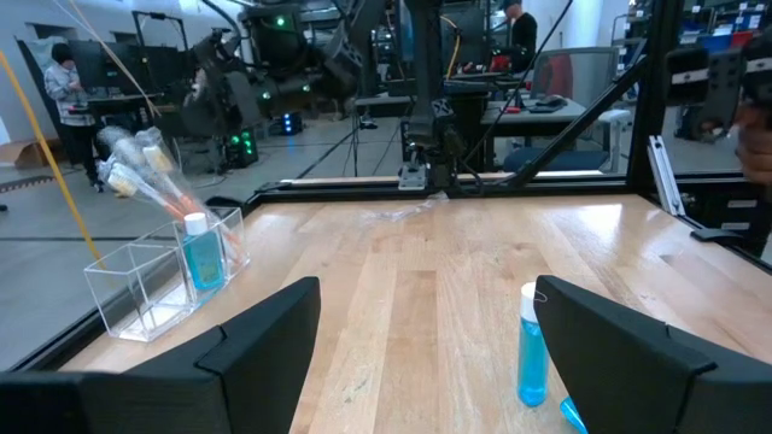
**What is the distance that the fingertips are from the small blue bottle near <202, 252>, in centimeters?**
I'd put it at 39.5 centimetres.

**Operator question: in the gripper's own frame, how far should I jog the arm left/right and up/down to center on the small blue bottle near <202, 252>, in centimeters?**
You'd move 22.2 centimetres left and 12.7 centimetres down.

